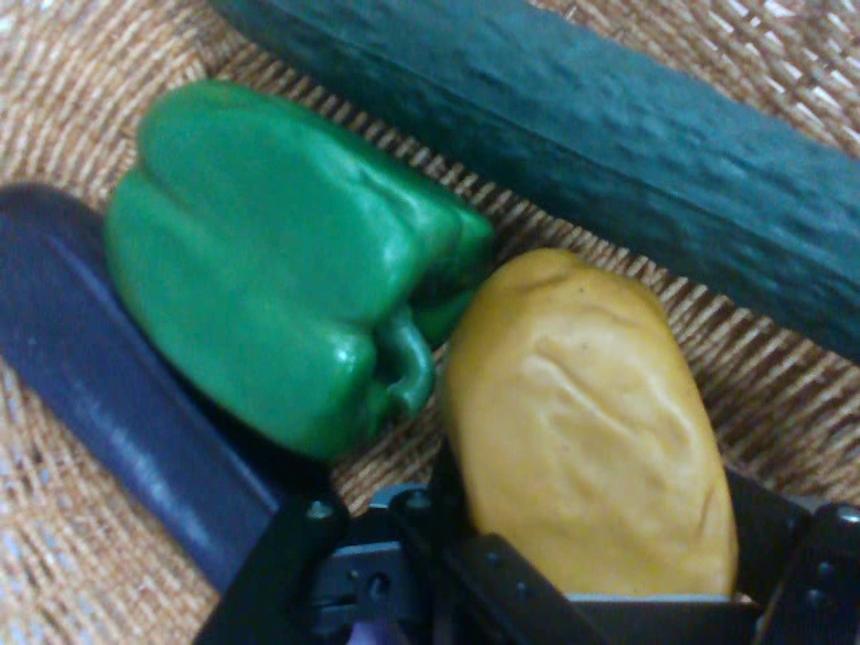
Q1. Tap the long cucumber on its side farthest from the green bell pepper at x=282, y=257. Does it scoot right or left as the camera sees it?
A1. Left.

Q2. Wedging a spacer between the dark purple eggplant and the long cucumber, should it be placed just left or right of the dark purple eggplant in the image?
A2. Right.

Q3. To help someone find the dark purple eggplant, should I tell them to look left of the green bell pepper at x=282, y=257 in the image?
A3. Yes.

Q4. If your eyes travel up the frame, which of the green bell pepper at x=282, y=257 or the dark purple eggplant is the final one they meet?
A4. The green bell pepper.

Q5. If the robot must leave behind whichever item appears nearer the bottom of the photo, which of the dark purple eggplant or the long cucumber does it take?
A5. The long cucumber.

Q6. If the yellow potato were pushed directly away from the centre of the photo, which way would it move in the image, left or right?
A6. Right.

